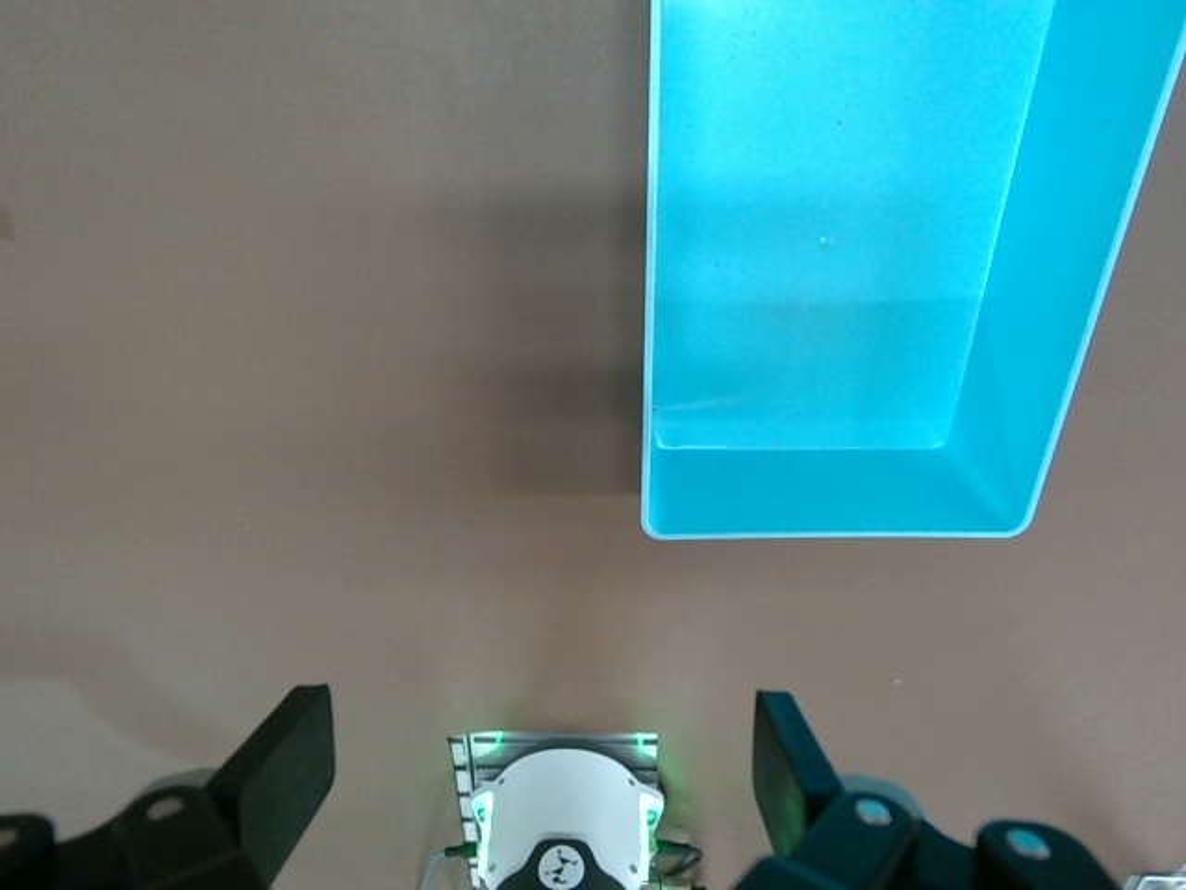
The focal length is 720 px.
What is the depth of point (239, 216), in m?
0.453
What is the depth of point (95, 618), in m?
0.607
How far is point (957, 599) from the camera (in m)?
0.599
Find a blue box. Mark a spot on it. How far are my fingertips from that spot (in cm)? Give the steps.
Where the fingertips would meet: pixel (549, 709), depth ≈ 16.4 cm
Blue box: pixel (895, 184), depth ≈ 44.6 cm
Forward = object depth - fingertip depth = 44.6 - 16.4 = 28.2 cm
Right of the fingertips ≈ 19.8 cm
Down from the fingertips ≈ -22.5 cm
Straight-line distance = √(forward² + right² + down²) = √(28.2² + 19.8² + (-22.5)²) = 41.2 cm
